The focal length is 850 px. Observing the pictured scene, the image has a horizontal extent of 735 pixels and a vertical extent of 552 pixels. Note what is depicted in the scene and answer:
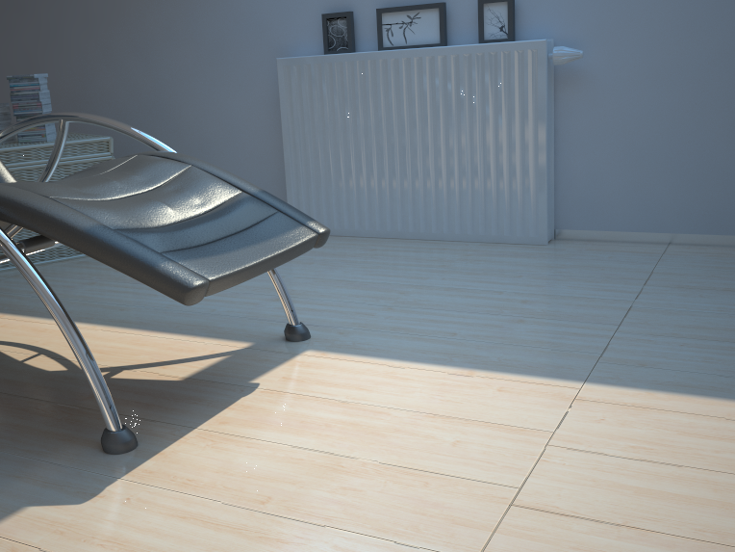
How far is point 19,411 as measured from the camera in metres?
2.02

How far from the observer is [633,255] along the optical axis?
3.21 metres

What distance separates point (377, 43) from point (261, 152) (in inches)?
31.2

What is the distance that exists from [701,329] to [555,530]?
45.1 inches

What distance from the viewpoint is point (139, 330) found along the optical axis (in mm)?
2608

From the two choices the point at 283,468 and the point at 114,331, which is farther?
the point at 114,331

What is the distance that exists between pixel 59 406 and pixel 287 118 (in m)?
2.08

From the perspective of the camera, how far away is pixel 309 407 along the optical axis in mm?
1972

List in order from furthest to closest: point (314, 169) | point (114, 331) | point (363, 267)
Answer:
point (314, 169) > point (363, 267) > point (114, 331)

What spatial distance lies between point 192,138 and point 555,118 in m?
1.80

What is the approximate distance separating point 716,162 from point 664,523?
2.13 m

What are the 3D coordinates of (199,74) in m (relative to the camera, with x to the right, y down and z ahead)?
(-0.82, -0.98, 4.11)

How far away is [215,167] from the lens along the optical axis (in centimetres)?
236

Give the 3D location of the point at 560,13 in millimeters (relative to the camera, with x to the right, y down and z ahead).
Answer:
(744, -1015, 3327)

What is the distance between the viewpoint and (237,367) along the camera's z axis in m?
2.25

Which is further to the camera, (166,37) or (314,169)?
(166,37)

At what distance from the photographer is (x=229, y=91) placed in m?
4.06

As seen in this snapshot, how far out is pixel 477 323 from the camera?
2.52 metres

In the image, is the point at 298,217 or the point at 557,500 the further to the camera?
the point at 298,217

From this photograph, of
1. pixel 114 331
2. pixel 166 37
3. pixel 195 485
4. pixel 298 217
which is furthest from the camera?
pixel 166 37

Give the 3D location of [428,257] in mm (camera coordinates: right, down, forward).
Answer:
(238, -72, 3354)

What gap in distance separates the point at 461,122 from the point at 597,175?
1.89 feet

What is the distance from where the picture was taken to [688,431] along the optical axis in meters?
1.77
